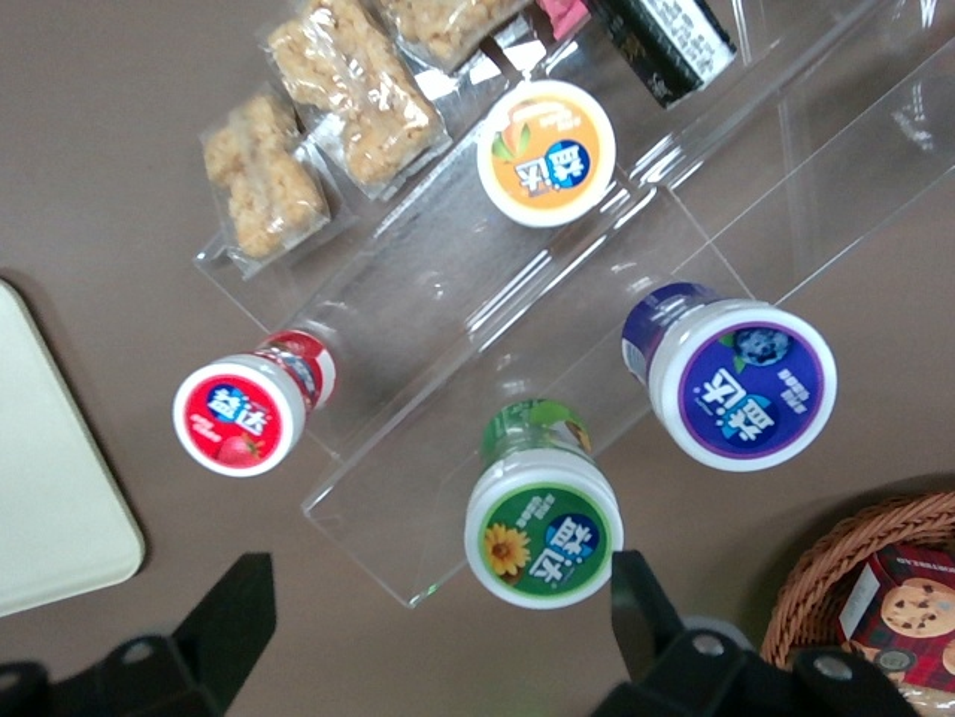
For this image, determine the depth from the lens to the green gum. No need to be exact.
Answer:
about 20 cm
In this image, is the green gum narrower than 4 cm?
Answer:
no
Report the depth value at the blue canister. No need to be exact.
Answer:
about 18 cm
